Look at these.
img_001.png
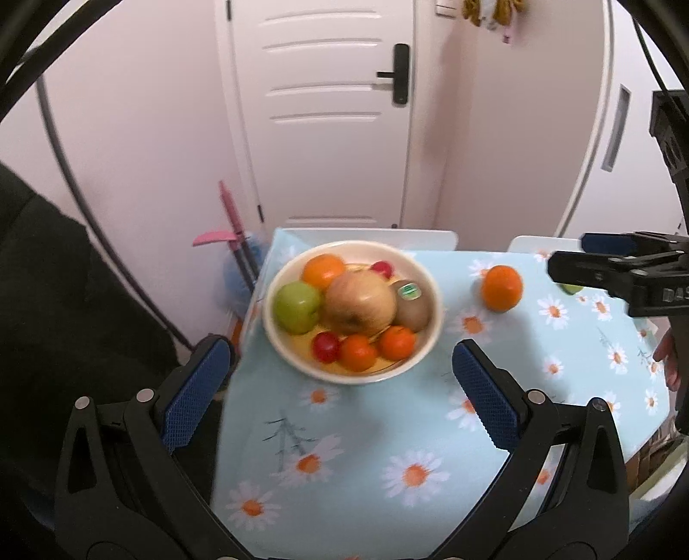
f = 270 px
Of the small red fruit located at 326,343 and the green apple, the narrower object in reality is the small red fruit.
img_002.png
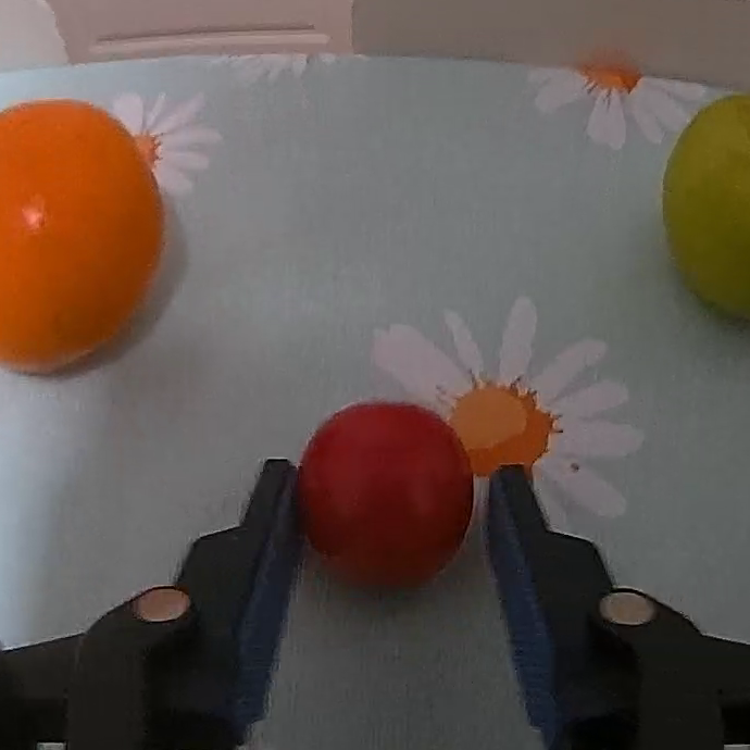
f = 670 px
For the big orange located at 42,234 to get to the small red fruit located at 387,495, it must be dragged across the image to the right.
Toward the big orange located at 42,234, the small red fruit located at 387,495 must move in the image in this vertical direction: up.
